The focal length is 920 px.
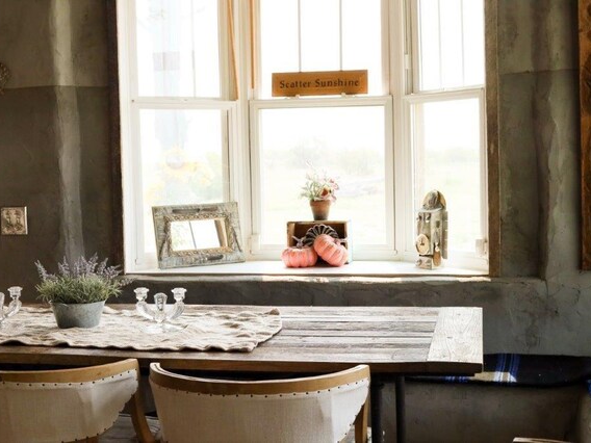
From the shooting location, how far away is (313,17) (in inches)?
204

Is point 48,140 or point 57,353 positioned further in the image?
point 48,140

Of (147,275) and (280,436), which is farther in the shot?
(147,275)

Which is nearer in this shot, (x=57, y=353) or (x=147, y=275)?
(x=57, y=353)

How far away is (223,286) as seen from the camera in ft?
15.7

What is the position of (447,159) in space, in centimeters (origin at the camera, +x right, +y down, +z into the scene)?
(82, -33, 495)

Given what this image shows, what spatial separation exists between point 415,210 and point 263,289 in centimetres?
99

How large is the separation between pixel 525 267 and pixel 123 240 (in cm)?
211

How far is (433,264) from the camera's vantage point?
482 cm

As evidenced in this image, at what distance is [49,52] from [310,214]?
1.68 m

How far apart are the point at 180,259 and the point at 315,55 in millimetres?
1376

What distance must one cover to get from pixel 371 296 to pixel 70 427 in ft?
7.35

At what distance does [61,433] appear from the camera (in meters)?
2.69

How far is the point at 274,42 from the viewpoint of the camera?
524 cm

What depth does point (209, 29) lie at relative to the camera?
17.0 feet

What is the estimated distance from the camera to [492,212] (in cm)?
460

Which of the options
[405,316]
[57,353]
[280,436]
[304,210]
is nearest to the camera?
[280,436]

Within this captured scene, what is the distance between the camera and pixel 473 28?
4.77 m

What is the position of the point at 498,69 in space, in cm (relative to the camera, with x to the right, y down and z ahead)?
(100, -75, 452)

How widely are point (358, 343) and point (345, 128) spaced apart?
235 centimetres

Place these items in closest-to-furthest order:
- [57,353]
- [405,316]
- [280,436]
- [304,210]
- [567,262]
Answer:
[280,436]
[57,353]
[405,316]
[567,262]
[304,210]

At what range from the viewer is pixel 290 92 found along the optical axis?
5.20m

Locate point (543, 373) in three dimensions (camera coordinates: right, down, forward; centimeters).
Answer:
(116, 71, 427)
